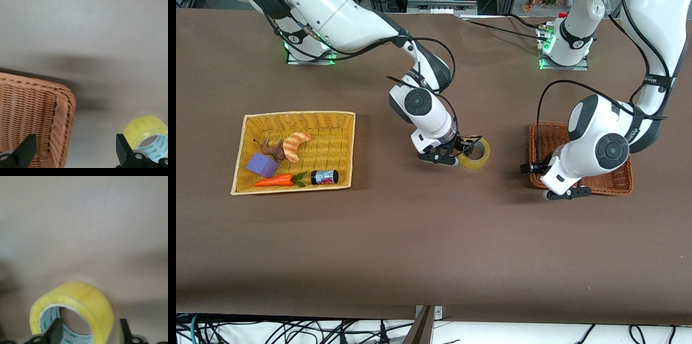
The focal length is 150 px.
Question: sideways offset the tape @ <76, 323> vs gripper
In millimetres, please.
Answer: left by 30 mm

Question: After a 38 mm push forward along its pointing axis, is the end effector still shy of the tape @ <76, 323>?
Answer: yes

